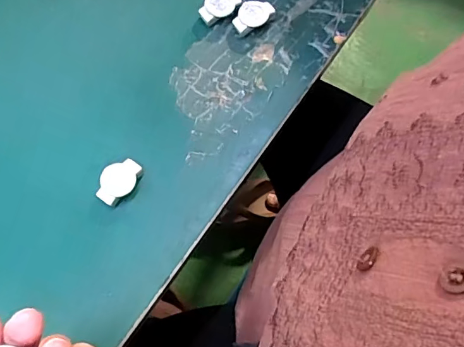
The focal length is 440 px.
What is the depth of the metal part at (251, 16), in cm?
37.7
